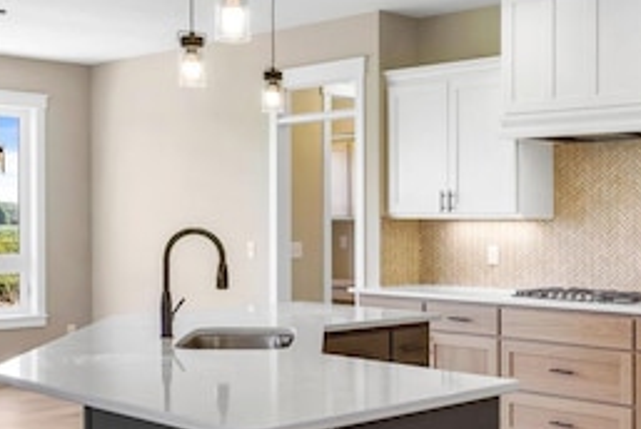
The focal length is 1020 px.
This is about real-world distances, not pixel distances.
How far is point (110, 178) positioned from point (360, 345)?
16.0ft

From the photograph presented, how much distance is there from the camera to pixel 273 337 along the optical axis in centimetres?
381

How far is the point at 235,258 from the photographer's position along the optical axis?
7445 millimetres

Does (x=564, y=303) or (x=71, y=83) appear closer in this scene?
(x=564, y=303)

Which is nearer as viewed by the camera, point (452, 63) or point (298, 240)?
point (452, 63)

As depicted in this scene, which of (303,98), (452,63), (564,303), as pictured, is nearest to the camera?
(564,303)

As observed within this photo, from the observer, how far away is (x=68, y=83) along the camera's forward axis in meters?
8.67

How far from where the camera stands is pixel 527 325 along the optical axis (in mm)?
5366

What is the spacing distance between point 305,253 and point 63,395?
537 cm

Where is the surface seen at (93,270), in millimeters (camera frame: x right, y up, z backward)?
(-1958, -485, -8821)

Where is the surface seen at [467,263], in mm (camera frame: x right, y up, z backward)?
(932, -309, -6483)

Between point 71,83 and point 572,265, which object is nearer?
point 572,265

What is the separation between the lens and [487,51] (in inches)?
249

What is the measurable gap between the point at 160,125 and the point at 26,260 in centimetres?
167

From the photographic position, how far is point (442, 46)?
6.62 meters

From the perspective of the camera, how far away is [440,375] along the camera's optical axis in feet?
8.64

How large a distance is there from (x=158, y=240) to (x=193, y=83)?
458 centimetres

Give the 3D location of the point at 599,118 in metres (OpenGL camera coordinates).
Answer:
(1.41, 0.48, -5.18)

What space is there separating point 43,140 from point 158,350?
5.72 m

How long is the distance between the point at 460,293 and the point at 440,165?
78 centimetres

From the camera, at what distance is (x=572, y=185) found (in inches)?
233

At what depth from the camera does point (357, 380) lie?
2554 mm

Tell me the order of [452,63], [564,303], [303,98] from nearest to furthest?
[564,303] < [452,63] < [303,98]
